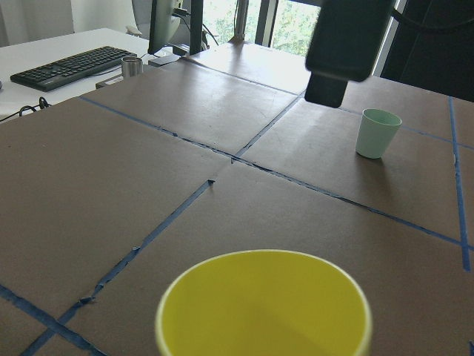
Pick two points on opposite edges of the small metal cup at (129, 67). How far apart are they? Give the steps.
True size ≈ 5.4 cm
Edge pixels: (121, 67), (142, 67)
Apparent size = 142 − 121 = 21 px
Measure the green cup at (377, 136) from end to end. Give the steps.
True size ≈ 10.0 cm
Edge pixels: (372, 158), (384, 110)
Apparent size = √((384 − 372)² + (158 − 110)²) = 49 px
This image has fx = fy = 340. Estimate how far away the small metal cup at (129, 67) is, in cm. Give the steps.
Depth = focal length × true size / apparent size = 340 × 5.4 / 21 = 87.4 cm
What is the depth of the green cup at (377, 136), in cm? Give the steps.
Depth = focal length × true size / apparent size = 340 × 10.0 / 49 = 69.4 cm
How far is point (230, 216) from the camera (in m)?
0.506
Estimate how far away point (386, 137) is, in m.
0.668
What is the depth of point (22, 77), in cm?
98.5
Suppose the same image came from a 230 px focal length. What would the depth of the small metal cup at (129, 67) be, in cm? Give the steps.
Depth = focal length × true size / apparent size = 230 × 5.4 / 21 = 59.1 cm
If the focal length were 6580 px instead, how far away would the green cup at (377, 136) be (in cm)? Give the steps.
Depth = focal length × true size / apparent size = 6580 × 10.0 / 49 = 1342.9 cm
